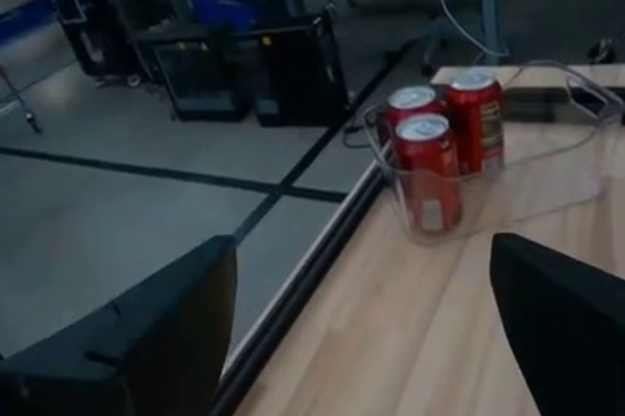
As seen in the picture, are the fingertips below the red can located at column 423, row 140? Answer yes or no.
yes

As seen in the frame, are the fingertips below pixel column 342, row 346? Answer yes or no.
no

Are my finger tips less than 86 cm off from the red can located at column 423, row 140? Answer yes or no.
yes

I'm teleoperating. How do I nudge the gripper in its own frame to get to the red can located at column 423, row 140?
right 10.2 cm / down 9.7 cm / forward 40.7 cm

